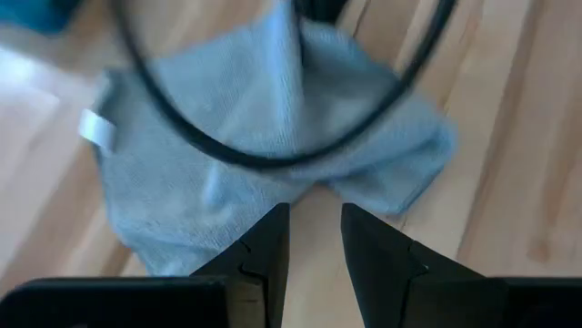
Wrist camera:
fingertip line-up move for the cloth located at (274,87) ... left 25 mm / up 35 mm
the small white care label located at (95,128) camera depth ... 242 mm
gripper lateral delta to the small white care label located at (95,128) ... left 174 mm
